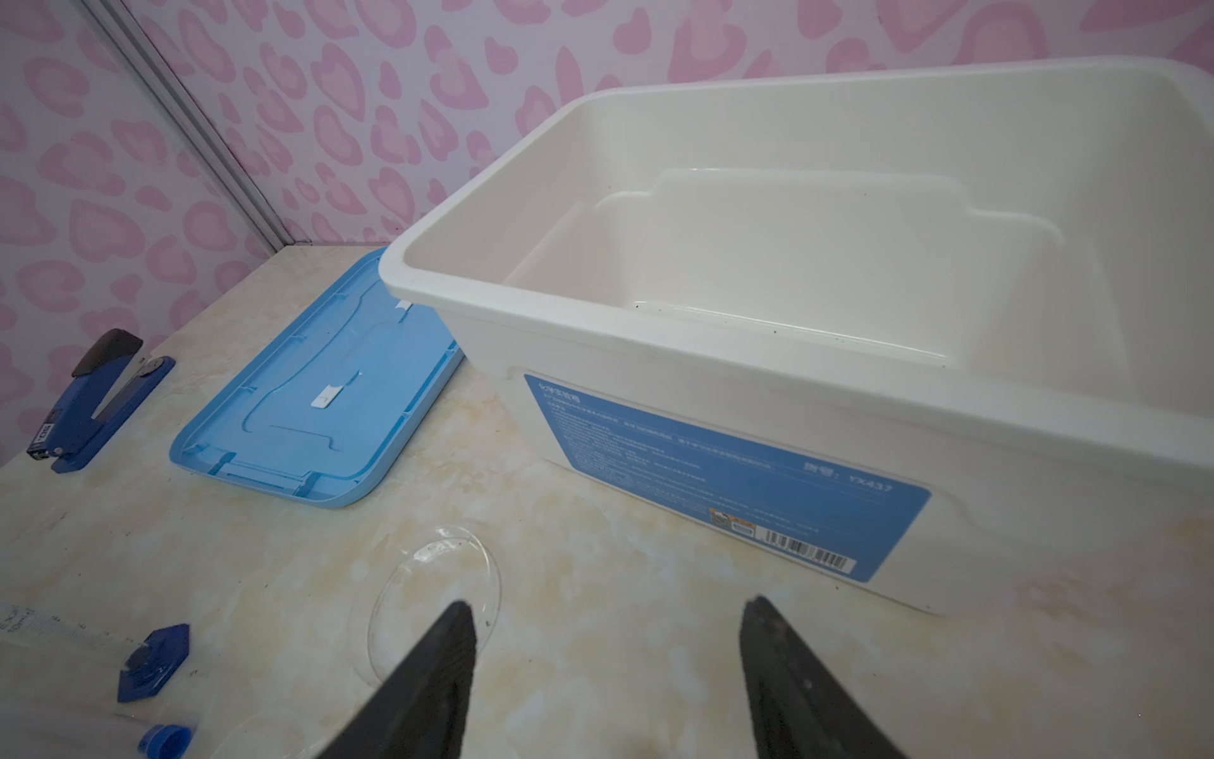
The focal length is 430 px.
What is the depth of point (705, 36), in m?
0.377
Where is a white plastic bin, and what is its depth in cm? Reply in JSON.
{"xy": [887, 275], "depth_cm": 29.9}
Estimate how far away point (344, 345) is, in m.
0.474
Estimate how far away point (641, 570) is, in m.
0.262
